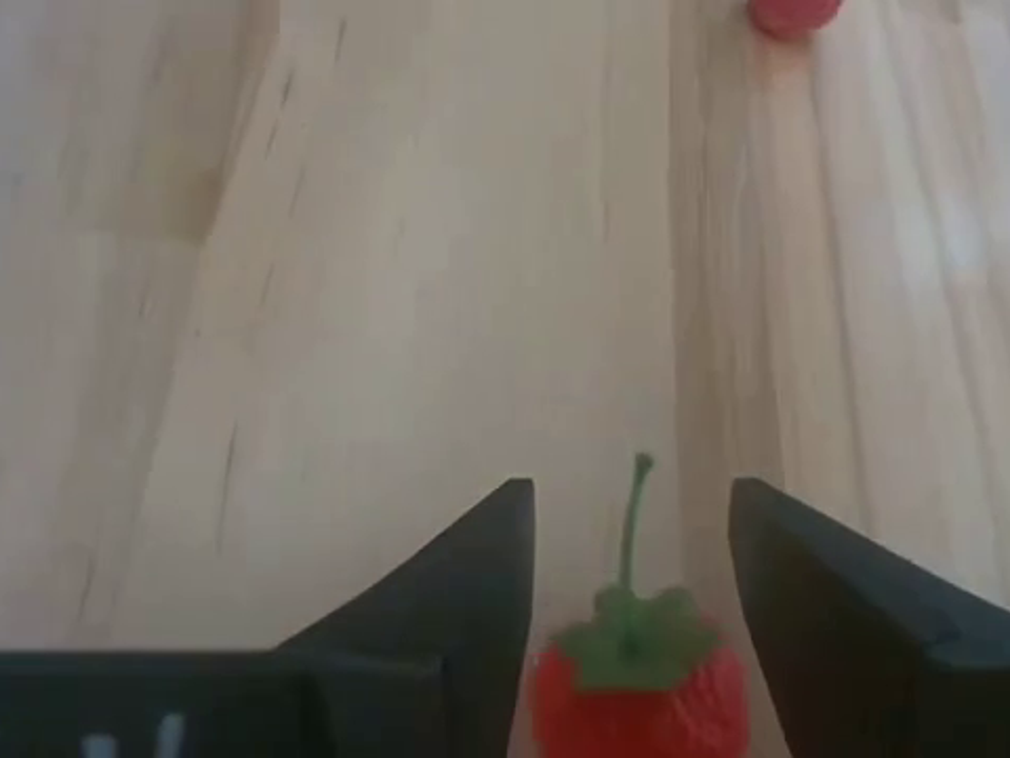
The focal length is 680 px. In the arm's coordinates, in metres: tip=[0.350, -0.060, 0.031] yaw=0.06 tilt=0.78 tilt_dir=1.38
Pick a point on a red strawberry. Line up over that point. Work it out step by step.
Red strawberry: pixel (632, 674)
Where the gripper would land: (579, 543)
Offset right in the picture ≈ 0.007 m
Offset up in the picture ≈ -0.026 m
Picture right, in the arm's axes = (cos(yaw), sin(yaw)) = (cos(0.06), sin(0.06)) = (0.998, 0.060)
Picture up, in the arm's axes = (-sin(yaw), cos(yaw)) = (-0.060, 0.998)
Move = offset right × picture right + offset up × picture up = 0.007 × (0.998, 0.060) + (-0.026) × (-0.060, 0.998) = (0.009, -0.026) m
Goal = tip + move = (0.350, -0.060) + (0.009, -0.026) = (0.359, -0.086) m
Length of the move = √(0.009² + (-0.026)²) = 0.028 m
Lined up before the move (within 0.02 m)? 0.028 ≥ 0.02, so no
